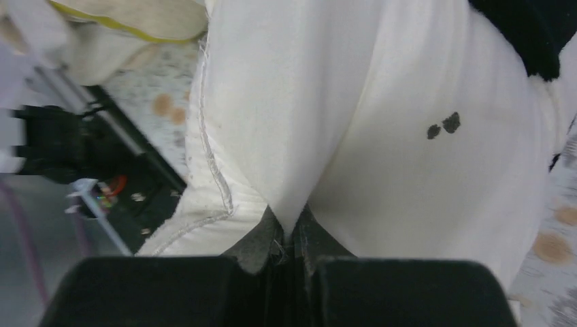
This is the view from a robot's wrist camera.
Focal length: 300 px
Question: If you measured from the camera, would the spot at pixel (x=275, y=175) or the spot at pixel (x=431, y=71) be closer?
(A) the spot at pixel (x=275, y=175)
(B) the spot at pixel (x=431, y=71)
Answer: A

Question: Say how far the spot at pixel (x=431, y=71) is from the spot at pixel (x=59, y=248).
(A) 0.602 m
(B) 0.423 m
Answer: A

Question: How far is the spot at pixel (x=369, y=60) from where the picture was taken?
(A) 0.251 m
(B) 0.141 m
Answer: B

